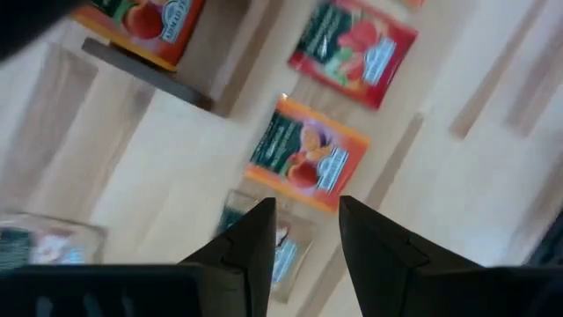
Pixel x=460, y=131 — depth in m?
0.22
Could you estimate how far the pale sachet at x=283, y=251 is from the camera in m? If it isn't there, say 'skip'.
0.22
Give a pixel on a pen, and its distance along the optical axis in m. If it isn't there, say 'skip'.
skip
